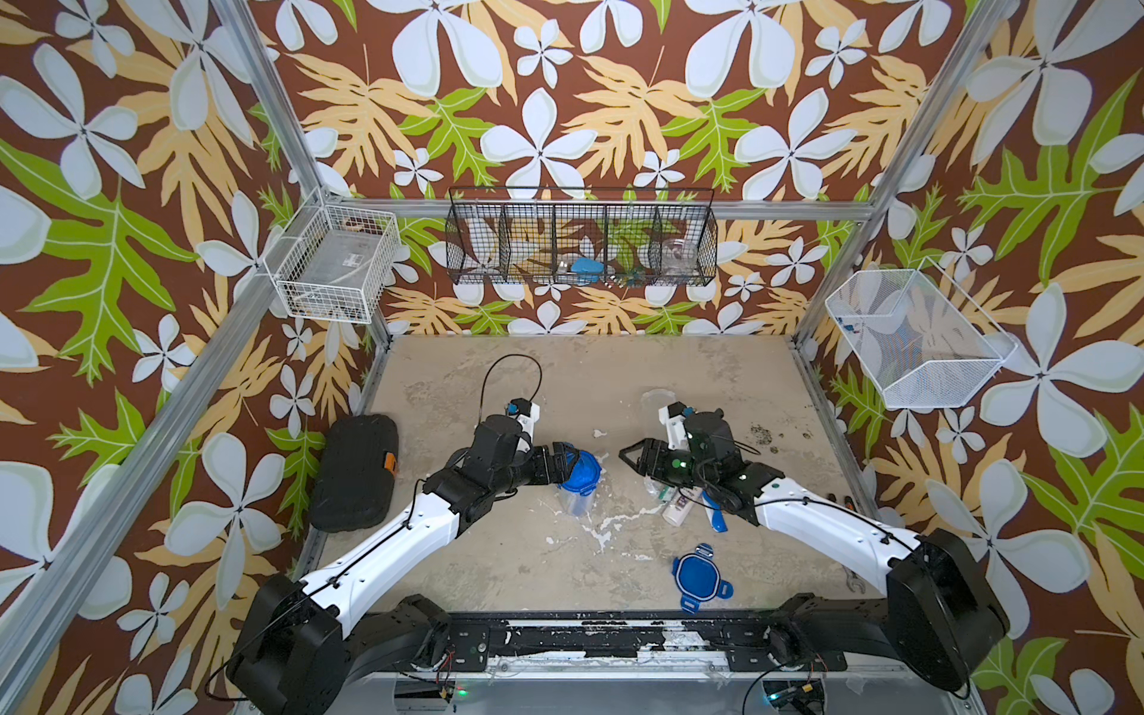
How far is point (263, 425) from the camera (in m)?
0.776
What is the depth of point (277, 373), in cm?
82.3
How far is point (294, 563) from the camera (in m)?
0.878
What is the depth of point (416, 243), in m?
1.037
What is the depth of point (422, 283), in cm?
113.1
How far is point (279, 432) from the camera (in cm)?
82.9
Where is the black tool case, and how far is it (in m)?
(357, 471), 0.900 m
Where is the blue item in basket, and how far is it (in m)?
(587, 267), 0.960 m
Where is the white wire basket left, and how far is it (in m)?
(332, 263), 0.868 m
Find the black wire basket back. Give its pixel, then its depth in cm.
(526, 235), 101.6 cm
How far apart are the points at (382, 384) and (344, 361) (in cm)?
10.7
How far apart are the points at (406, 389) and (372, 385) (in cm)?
13.5
